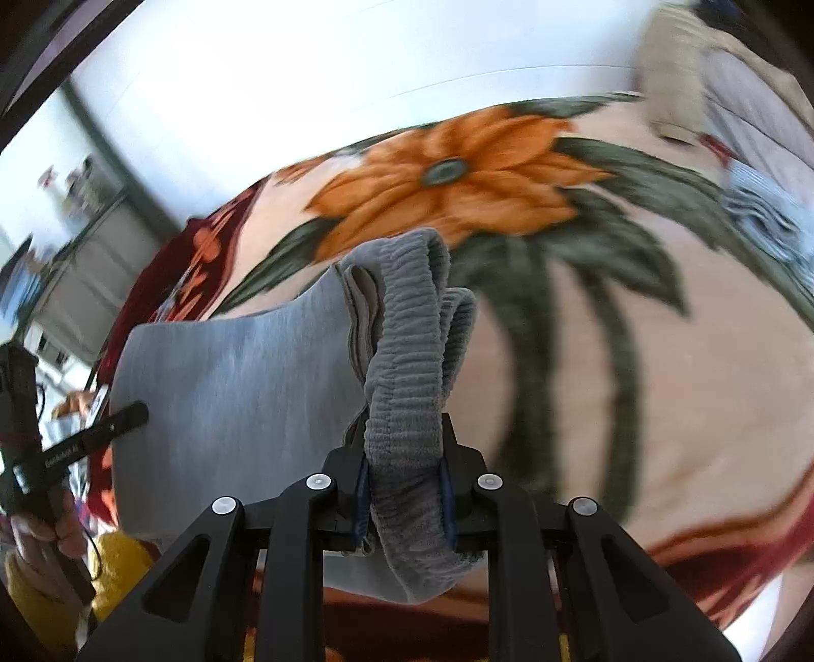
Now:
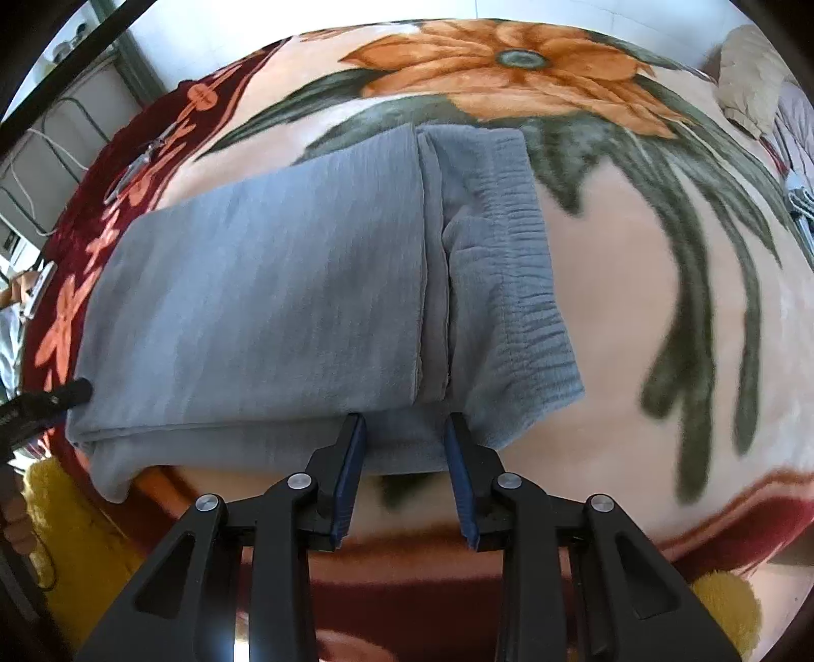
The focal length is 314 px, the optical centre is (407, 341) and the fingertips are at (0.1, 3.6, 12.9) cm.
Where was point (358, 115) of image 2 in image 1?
[314, 278]
